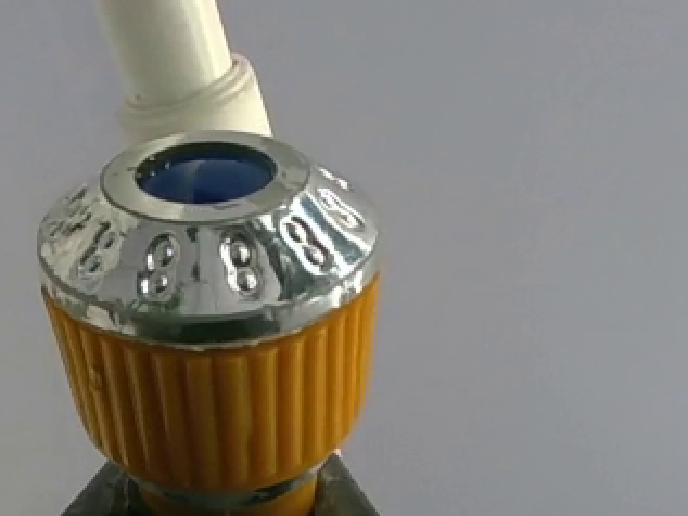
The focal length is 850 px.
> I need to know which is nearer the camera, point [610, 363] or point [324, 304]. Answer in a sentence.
Comparing point [610, 363] with point [324, 304], the nearer to the camera is point [324, 304].
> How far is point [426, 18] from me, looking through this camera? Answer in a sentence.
As far as I can tell, point [426, 18] is 53.5 cm from the camera.
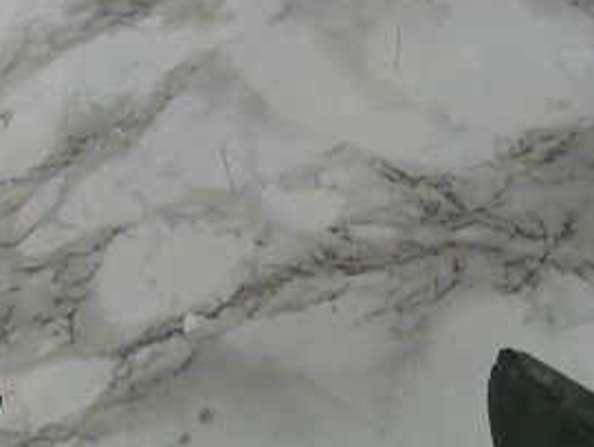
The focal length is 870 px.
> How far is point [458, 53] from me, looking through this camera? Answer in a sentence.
As far as I can tell, point [458, 53] is 34.1 cm from the camera.
